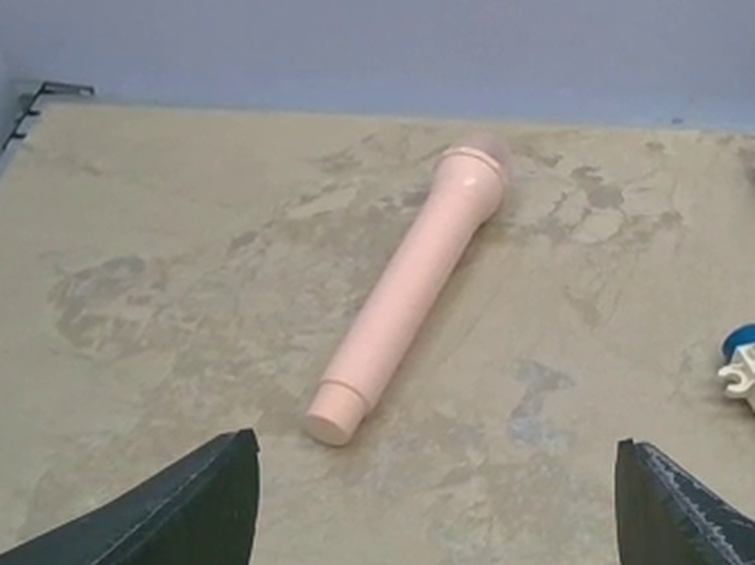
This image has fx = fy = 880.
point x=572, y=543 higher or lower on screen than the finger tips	lower
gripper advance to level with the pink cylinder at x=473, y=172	34.1 cm
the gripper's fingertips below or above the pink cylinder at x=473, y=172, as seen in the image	below
